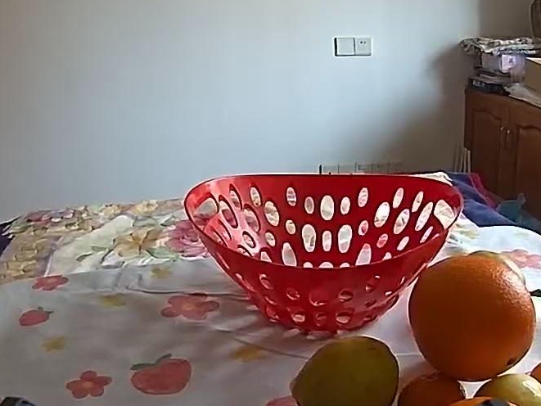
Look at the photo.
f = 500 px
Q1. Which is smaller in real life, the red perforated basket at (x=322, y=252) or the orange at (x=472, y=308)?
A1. The orange.

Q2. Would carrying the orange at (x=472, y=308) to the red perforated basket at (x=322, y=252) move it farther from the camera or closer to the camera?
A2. Farther.

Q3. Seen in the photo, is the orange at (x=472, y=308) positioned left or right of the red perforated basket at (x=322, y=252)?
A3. Right.

